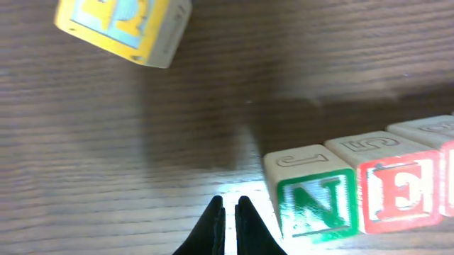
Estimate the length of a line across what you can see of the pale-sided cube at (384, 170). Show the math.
Real span ≈ 4.2 cm
Opposite edges: (378, 131), (395, 230)
Apparent span = sqrt((395 - 378)^2 + (230 - 131)^2) = 100 px
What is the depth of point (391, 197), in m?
0.084
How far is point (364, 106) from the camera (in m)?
0.107
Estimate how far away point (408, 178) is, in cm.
8.2
